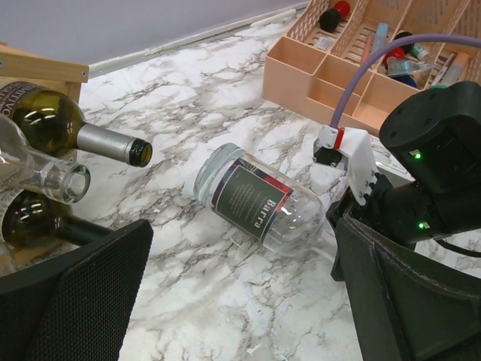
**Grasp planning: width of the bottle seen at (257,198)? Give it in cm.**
8.4cm.

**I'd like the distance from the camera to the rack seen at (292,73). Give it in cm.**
51.2cm.

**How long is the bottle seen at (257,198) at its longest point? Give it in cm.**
16.3cm.

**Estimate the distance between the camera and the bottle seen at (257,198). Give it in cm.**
38.3cm.

